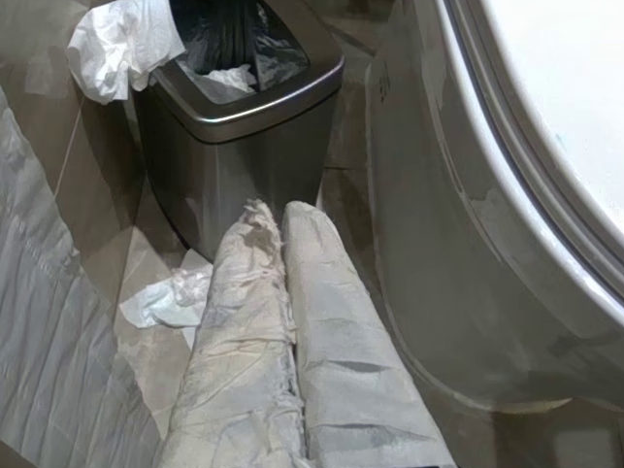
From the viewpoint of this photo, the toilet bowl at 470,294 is 55.9 cm away.
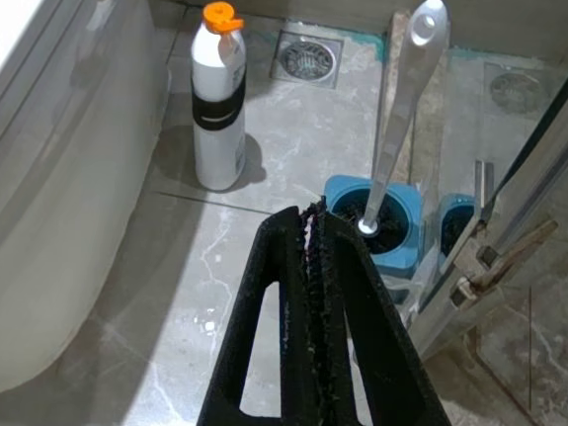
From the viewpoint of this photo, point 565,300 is 77.5 cm away.
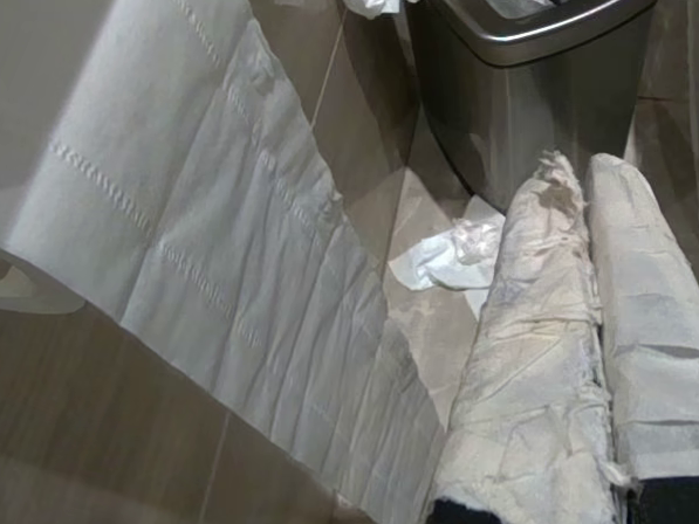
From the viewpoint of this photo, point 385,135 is 76.8 cm away.
